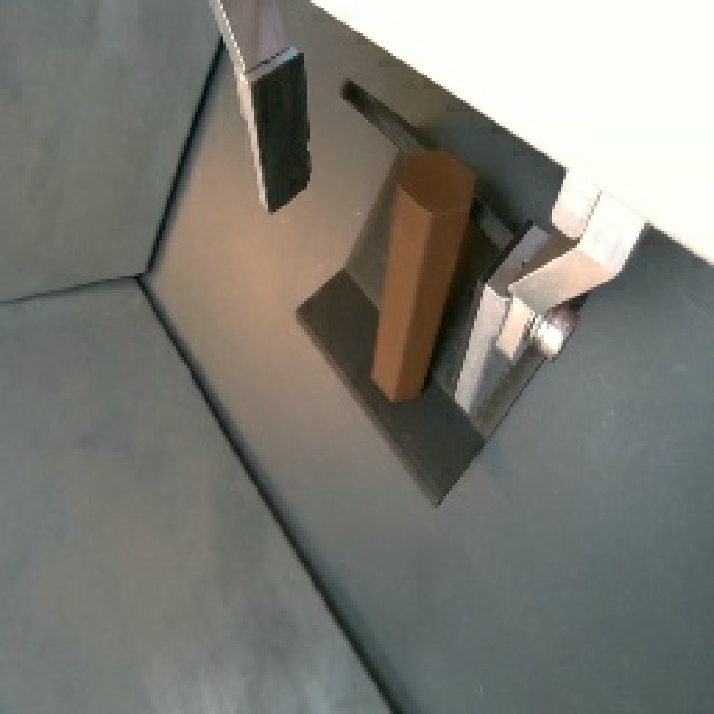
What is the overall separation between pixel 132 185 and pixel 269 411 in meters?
0.188

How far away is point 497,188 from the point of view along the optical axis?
0.234m

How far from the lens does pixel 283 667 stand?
294 millimetres

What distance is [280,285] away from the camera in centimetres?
32.1

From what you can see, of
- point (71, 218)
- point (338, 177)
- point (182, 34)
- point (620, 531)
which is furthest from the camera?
point (71, 218)

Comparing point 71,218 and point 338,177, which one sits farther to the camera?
point 71,218

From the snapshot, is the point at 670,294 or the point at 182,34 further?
the point at 182,34

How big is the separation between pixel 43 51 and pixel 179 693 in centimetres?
36.1

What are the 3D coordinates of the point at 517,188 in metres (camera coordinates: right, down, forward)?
(0.089, -0.067, 0.228)

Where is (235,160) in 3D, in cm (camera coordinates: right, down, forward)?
(-8.7, -11.4, 33.5)

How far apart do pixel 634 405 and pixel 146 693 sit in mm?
325

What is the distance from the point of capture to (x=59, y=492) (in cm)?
33.9

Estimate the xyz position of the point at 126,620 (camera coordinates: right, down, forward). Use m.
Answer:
(-0.158, 0.141, 0.306)

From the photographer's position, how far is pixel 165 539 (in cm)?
32.5

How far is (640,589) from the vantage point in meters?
0.212

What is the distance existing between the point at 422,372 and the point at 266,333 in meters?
0.144

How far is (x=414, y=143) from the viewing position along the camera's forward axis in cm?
19.6

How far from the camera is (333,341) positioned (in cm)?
25.9

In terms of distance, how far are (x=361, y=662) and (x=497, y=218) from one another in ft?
0.776

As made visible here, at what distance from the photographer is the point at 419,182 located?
6.71 inches

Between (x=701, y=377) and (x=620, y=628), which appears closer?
(x=701, y=377)

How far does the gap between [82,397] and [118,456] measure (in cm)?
5.7

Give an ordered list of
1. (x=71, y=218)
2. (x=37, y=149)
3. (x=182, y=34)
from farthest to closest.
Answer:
(x=71, y=218), (x=37, y=149), (x=182, y=34)
